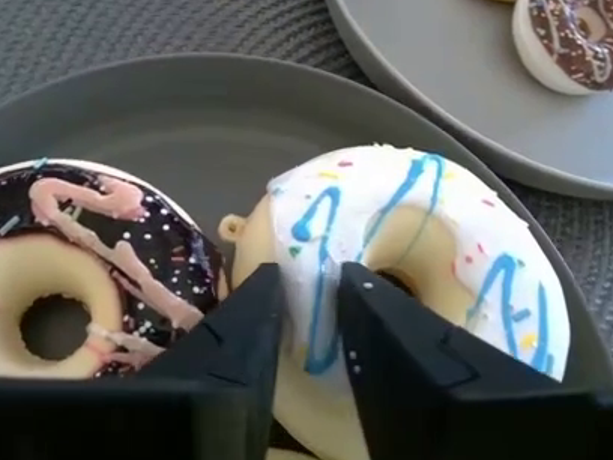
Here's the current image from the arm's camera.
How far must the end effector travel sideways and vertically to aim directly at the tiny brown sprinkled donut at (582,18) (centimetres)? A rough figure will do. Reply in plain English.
11 centimetres to the right and 6 centimetres up in the gripper's frame.
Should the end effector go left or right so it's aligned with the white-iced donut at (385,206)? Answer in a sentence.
I'm going with right.
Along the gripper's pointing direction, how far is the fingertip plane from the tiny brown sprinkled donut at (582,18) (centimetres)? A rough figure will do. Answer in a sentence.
It's 9 centimetres.
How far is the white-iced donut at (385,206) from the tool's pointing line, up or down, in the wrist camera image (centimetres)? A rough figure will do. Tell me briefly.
2 centimetres up relative to the gripper axis.
